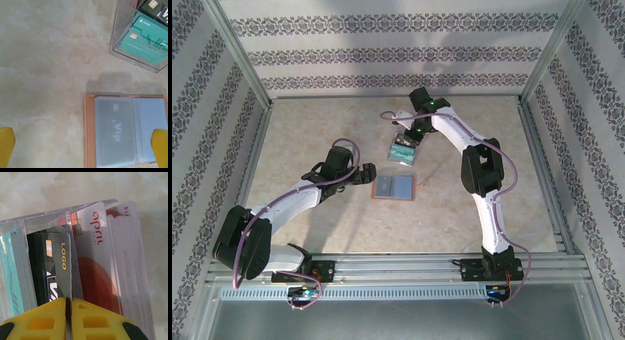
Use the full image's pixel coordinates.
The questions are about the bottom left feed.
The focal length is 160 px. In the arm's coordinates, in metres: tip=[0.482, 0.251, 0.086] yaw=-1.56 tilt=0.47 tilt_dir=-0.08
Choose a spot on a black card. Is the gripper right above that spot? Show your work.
Black card: at (53, 269)
Going straight down, the gripper lands at: (64, 281)
Offset right in the image ≈ -0.009 m
Offset up in the image ≈ 0.021 m
Image right, in the arm's axes = (cos(yaw), sin(yaw)) = (cos(-1.56), sin(-1.56)) = (0.011, -1.000)
Image up, in the arm's axes = (-sin(yaw), cos(yaw)) = (1.000, 0.011)
Move = offset right × image right + offset up × image up = -0.009 × (0.011, -1.000) + 0.021 × (1.000, 0.011) = (0.021, 0.009) m
Goal = tip + move = (0.482, 0.251) + (0.021, 0.009) = (0.503, 0.260) m
Length of the move = √(0.021² + 0.009²) = 0.023 m
Lined up (within 0.02 m)? 0.023 ≥ 0.02, so no
